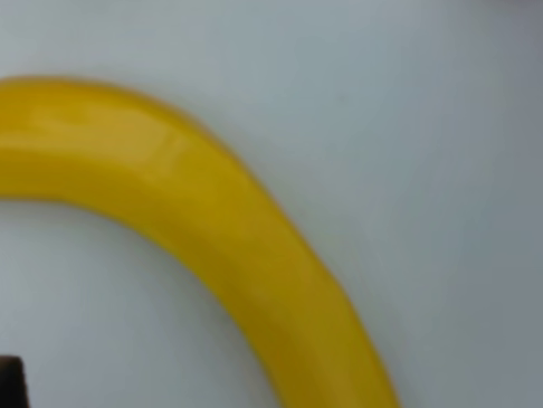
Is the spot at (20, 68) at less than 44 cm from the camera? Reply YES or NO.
YES
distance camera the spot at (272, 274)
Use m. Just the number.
0.191
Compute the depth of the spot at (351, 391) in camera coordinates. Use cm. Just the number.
20.2
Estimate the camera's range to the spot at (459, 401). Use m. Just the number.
0.227
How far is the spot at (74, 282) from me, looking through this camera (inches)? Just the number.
8.0
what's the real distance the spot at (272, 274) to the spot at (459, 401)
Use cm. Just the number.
8.7
